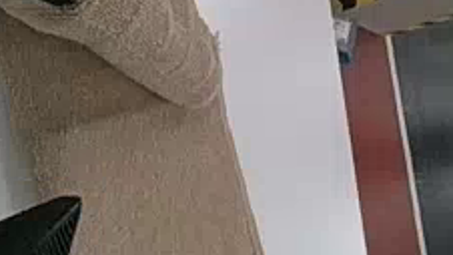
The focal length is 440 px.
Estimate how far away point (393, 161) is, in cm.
273.6
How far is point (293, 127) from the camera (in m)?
0.456
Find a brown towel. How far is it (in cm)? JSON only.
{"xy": [133, 127], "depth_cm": 29.3}
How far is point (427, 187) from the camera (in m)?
3.102
